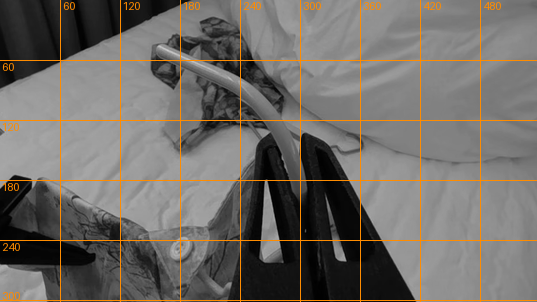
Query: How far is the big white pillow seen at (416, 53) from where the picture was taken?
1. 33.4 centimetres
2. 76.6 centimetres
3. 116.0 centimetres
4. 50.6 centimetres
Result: 2
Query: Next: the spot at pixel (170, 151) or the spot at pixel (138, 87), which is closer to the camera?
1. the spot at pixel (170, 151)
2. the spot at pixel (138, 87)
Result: 1
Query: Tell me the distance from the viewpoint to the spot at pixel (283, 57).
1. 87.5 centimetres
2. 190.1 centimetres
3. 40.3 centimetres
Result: 1
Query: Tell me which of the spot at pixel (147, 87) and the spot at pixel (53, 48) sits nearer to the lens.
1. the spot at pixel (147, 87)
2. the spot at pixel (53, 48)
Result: 1
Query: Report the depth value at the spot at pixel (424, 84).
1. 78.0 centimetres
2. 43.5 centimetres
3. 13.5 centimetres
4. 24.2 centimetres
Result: 1
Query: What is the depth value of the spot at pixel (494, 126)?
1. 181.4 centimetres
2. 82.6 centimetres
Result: 2
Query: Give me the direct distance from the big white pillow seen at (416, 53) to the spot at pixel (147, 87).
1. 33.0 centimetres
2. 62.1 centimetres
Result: 2
